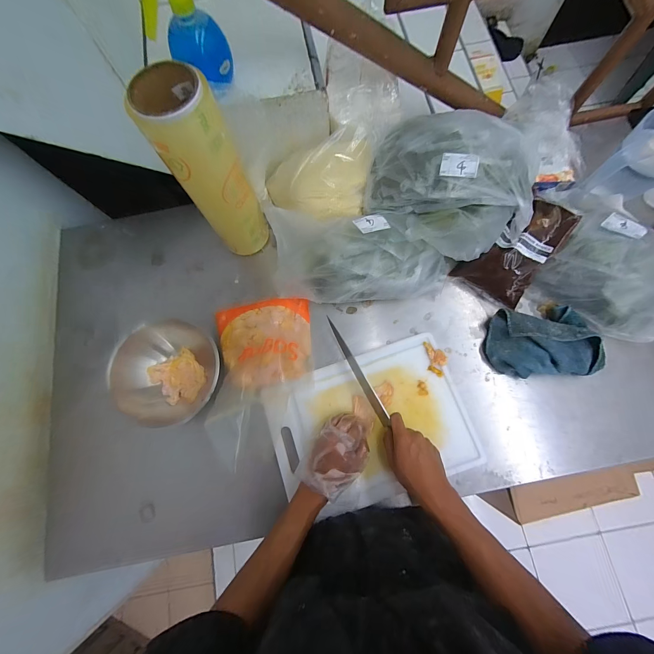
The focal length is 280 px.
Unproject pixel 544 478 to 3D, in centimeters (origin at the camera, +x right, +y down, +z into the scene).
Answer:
(37.5, 26.1, 48.7)

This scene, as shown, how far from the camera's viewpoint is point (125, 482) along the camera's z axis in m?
0.524

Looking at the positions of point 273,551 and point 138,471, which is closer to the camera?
point 273,551

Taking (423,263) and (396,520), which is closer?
(396,520)

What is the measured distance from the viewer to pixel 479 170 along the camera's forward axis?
0.481 meters

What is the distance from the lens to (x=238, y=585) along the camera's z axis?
331 millimetres

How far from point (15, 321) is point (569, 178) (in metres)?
1.111

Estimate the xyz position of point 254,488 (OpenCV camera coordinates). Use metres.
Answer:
(-0.131, 0.292, 0.509)

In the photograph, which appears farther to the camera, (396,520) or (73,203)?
(73,203)

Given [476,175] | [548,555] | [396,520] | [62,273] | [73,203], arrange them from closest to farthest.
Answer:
[396,520] < [476,175] < [62,273] < [73,203] < [548,555]

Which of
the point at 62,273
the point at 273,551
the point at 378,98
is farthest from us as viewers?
the point at 62,273

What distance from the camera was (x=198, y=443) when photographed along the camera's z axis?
1.646 ft

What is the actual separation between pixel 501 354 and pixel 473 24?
1.599m

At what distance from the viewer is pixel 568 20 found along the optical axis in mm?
1501

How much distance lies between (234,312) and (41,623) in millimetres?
611

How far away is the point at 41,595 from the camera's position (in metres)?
0.478

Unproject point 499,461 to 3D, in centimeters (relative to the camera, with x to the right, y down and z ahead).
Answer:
(30.4, 23.7, 49.7)

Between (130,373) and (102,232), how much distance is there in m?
0.361

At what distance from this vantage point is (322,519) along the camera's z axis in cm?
45.7

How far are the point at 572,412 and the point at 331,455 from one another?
18.04 inches

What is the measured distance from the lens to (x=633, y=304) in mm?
489

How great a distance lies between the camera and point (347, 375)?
1.749 ft

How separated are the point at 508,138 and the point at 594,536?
152.9 cm
